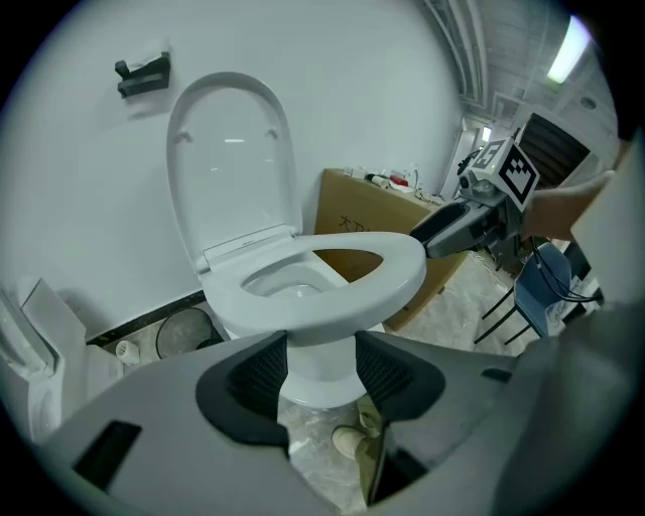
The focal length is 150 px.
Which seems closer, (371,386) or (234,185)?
(371,386)

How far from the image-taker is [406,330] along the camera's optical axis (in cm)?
82.8

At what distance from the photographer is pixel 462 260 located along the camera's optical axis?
1.608 ft

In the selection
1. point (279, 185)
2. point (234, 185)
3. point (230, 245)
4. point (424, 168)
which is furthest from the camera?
point (424, 168)

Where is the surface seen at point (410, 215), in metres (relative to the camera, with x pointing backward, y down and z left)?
(-0.555, -0.175, -0.356)

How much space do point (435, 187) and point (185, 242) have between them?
13.479 feet

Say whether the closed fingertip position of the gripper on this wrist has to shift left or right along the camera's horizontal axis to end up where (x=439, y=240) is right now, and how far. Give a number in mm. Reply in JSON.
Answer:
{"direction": "right", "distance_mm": 129}

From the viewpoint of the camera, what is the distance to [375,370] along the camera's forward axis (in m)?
0.068

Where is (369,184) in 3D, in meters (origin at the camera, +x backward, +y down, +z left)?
(-0.657, -0.344, -0.219)

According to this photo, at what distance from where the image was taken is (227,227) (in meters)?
0.431

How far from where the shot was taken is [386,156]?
111.8 cm

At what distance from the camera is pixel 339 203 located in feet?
2.713

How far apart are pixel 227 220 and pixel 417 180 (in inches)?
63.31

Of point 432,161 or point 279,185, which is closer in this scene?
point 279,185

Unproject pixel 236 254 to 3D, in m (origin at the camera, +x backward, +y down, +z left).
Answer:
(-0.449, -0.012, 0.275)

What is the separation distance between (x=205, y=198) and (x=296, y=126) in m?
0.555

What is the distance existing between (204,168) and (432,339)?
1.362 meters

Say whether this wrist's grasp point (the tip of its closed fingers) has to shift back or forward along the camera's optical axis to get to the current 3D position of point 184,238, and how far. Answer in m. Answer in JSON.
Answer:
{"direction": "forward", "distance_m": 0.223}

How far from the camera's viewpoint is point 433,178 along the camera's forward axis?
2365 mm

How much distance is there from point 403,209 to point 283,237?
0.495m

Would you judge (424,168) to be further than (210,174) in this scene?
Yes

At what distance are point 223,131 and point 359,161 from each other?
3.023 ft

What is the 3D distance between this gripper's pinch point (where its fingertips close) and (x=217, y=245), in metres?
0.473

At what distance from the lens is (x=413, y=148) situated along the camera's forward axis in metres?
1.321

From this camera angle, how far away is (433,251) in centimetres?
16.0

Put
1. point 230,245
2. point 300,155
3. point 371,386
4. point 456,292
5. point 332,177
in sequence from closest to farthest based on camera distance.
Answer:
1. point 371,386
2. point 230,245
3. point 300,155
4. point 332,177
5. point 456,292

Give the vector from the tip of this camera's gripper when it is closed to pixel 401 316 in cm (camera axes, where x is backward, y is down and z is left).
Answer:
(-65.5, 27.4, -43.2)
